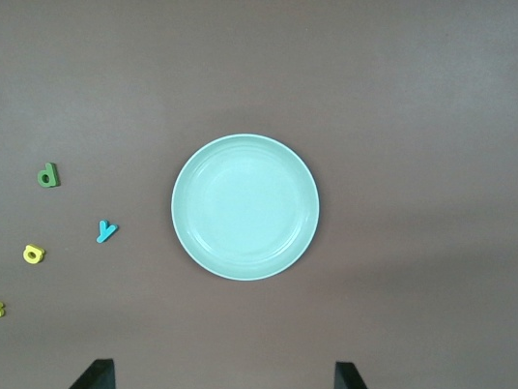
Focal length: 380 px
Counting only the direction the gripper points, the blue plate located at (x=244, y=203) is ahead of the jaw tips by 36.9 cm.
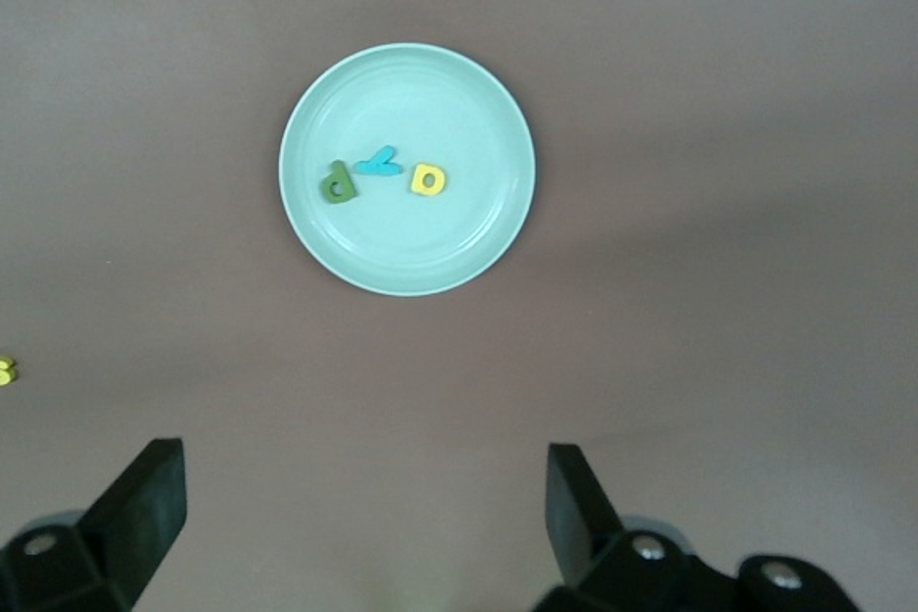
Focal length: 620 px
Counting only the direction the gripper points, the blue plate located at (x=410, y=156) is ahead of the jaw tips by 34.5 cm.
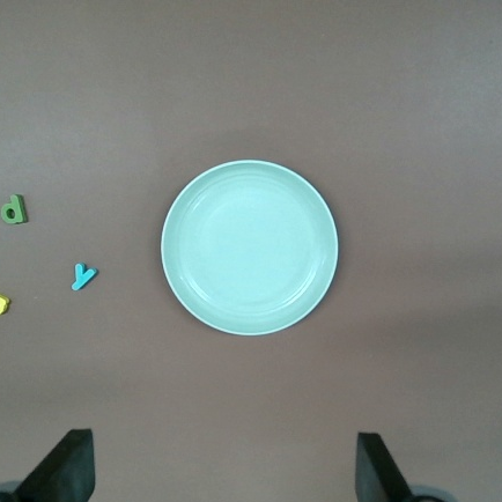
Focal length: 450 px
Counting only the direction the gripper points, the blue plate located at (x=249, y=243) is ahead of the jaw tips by 36.9 cm.
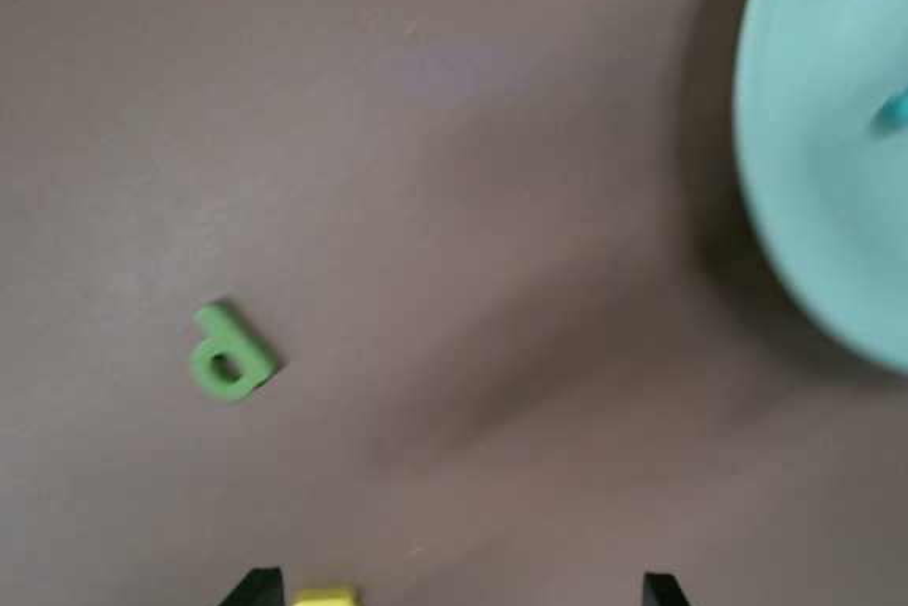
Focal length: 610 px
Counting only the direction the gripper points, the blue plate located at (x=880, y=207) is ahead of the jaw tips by 5.6 cm.
